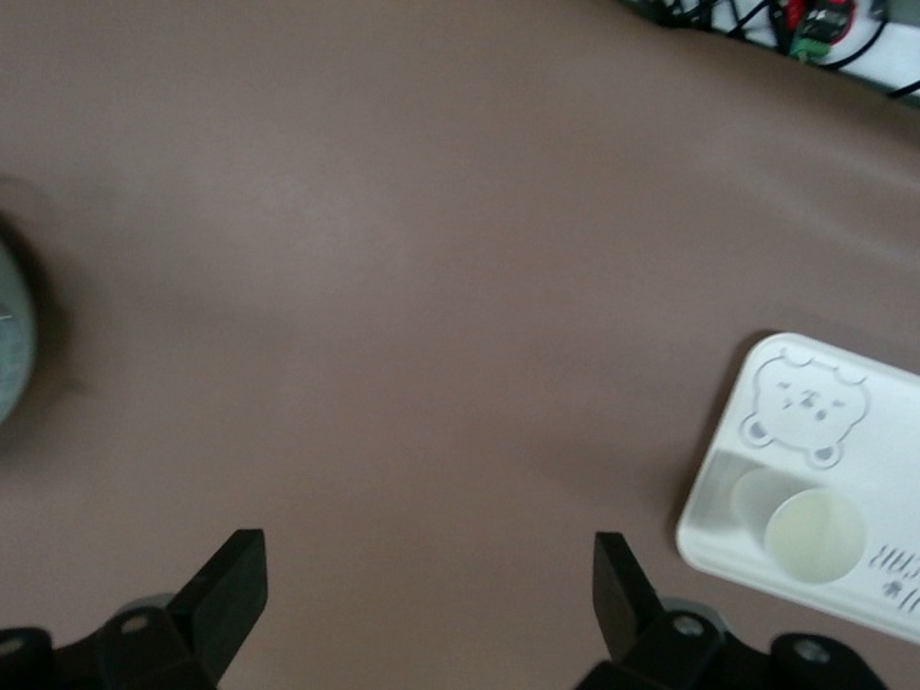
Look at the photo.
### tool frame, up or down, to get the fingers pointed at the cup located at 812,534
Down

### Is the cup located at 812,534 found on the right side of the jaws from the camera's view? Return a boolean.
True

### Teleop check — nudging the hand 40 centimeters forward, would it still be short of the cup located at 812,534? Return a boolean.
False

